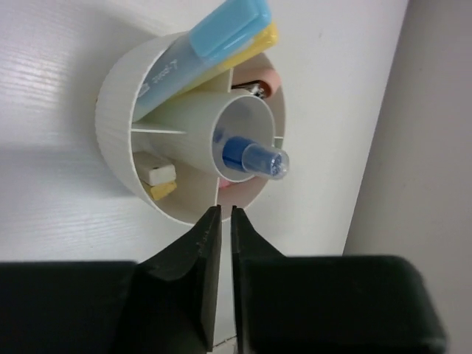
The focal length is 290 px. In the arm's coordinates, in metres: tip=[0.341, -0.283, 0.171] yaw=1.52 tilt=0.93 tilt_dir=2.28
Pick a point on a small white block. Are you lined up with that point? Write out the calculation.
Small white block: at (155, 169)
Where the gripper would land if lowered straight down: (151, 182)
Error right in the image ≈ 0.004 m
Error up in the image ≈ 0.009 m
Image right, in the arm's axes = (cos(yaw), sin(yaw)) = (cos(1.52), sin(1.52)) = (0.051, 0.999)
Image up, in the arm's axes = (-sin(yaw), cos(yaw)) = (-0.999, 0.051)
Move = error right · image right + error up · image up = 0.004 · (0.051, 0.999) + 0.009 · (-0.999, 0.051) = (-0.009, 0.004) m
Target = tip + move = (0.341, -0.283) + (-0.009, 0.004) = (0.332, -0.279) m
Distance to move = √((-0.009)² + 0.004²) = 0.010 m
Lined up (within 0.02 m)? 0.010 < 0.02, so yes
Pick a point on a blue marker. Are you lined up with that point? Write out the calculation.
Blue marker: at (238, 20)
Where the gripper would land if lowered straight down: (151, 182)
Error right in the image ≈ 0.025 m
Error up in the image ≈ 0.096 m
Image right, in the arm's axes = (cos(yaw), sin(yaw)) = (cos(1.52), sin(1.52)) = (0.051, 0.999)
Image up, in the arm's axes = (-sin(yaw), cos(yaw)) = (-0.999, 0.051)
Move = error right · image right + error up · image up = 0.025 · (0.051, 0.999) + 0.096 · (-0.999, 0.051) = (-0.095, 0.030) m
Target = tip + move = (0.341, -0.283) + (-0.095, 0.030) = (0.246, -0.253) m
Distance to move = √((-0.095)² + 0.030²) = 0.100 m
Lined up (within 0.02 m)? 0.100 ≥ 0.02, so no
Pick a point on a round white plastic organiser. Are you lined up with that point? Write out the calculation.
Round white plastic organiser: at (122, 136)
Where the gripper would land if lowered straight down: (151, 182)
Error right in the image ≈ -0.021 m
Error up in the image ≈ 0.035 m
Image right, in the arm's axes = (cos(yaw), sin(yaw)) = (cos(1.52), sin(1.52)) = (0.051, 0.999)
Image up, in the arm's axes = (-sin(yaw), cos(yaw)) = (-0.999, 0.051)
Move = error right · image right + error up · image up = -0.021 · (0.051, 0.999) + 0.035 · (-0.999, 0.051) = (-0.036, -0.019) m
Target = tip + move = (0.341, -0.283) + (-0.036, -0.019) = (0.305, -0.302) m
Distance to move = √((-0.036)² + (-0.019)²) = 0.041 m
Lined up (within 0.02 m)? 0.041 ≥ 0.02, so no
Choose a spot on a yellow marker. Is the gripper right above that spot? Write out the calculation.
Yellow marker: at (266, 38)
Where the gripper would land if lowered straight down: (151, 182)
Error right in the image ≈ 0.056 m
Error up in the image ≈ 0.092 m
Image right, in the arm's axes = (cos(yaw), sin(yaw)) = (cos(1.52), sin(1.52)) = (0.051, 0.999)
Image up, in the arm's axes = (-sin(yaw), cos(yaw)) = (-0.999, 0.051)
Move = error right · image right + error up · image up = 0.056 · (0.051, 0.999) + 0.092 · (-0.999, 0.051) = (-0.089, 0.061) m
Target = tip + move = (0.341, -0.283) + (-0.089, 0.061) = (0.252, -0.222) m
Distance to move = √((-0.089)² + 0.061²) = 0.108 m
Lined up (within 0.02 m)? 0.108 ≥ 0.02, so no
